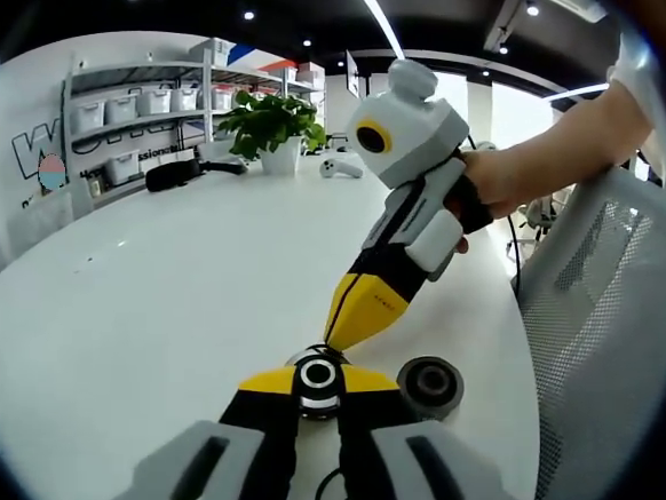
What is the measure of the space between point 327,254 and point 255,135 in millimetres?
584

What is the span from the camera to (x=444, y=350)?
155mm

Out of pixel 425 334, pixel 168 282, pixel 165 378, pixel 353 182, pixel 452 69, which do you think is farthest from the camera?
pixel 452 69

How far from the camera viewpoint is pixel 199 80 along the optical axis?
209.3cm

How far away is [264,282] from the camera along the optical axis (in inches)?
9.14

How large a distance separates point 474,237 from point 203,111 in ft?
8.317

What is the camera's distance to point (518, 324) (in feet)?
0.556

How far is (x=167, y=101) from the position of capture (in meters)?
1.479

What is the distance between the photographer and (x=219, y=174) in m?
0.859

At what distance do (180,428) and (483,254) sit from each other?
1.228ft

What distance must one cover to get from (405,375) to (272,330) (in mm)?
105

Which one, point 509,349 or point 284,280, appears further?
point 284,280

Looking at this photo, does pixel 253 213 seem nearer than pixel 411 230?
No

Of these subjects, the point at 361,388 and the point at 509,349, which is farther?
the point at 509,349

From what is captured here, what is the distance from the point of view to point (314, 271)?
9.82 inches

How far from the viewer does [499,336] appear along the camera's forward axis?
0.160 metres

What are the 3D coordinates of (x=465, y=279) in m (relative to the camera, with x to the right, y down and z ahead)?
(0.146, 0.032, 0.238)

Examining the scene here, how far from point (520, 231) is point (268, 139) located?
10.488 feet

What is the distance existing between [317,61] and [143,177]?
444.2cm

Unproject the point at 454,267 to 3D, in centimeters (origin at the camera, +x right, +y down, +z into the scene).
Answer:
(14.5, 1.9, 26.1)

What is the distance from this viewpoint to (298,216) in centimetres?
39.6

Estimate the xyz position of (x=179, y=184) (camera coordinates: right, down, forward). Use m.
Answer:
(-0.557, -0.243, 0.729)

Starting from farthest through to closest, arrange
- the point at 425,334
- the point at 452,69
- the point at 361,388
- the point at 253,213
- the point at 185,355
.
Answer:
the point at 452,69 → the point at 253,213 → the point at 425,334 → the point at 185,355 → the point at 361,388
